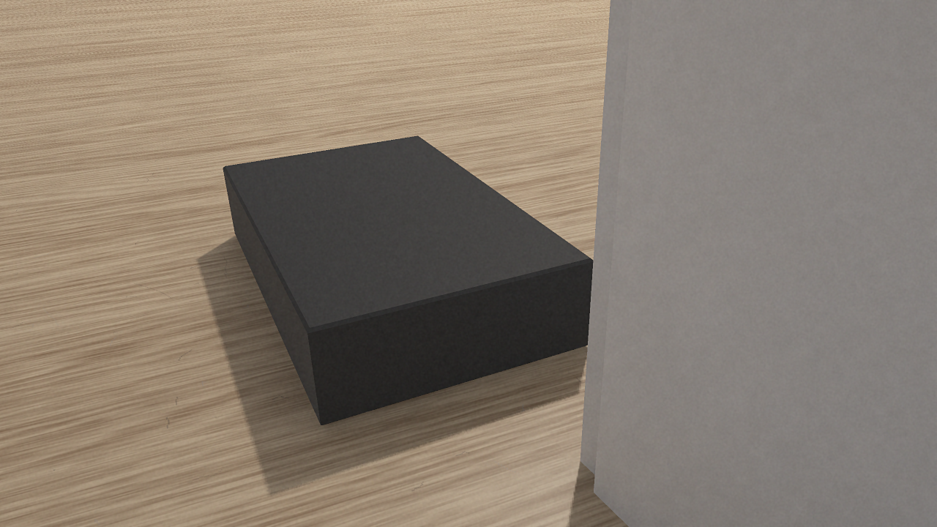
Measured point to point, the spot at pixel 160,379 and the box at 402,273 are 7.0 cm apart.
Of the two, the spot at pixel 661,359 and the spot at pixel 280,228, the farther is the spot at pixel 280,228.
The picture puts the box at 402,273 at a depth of 18.1 cm.
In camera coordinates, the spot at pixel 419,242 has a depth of 19.6 cm.
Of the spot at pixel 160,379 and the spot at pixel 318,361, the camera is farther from the spot at pixel 160,379.
